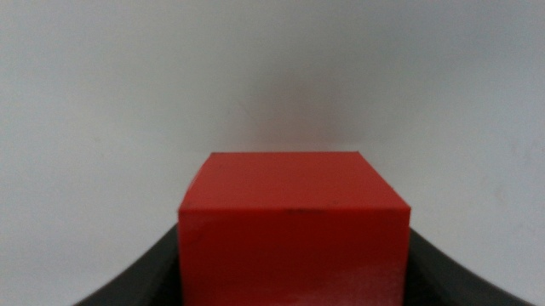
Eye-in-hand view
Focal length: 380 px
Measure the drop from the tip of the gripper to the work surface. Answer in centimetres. ~3.2 cm
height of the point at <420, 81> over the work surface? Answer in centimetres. ~0.0 cm
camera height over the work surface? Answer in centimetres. ~14.3 cm
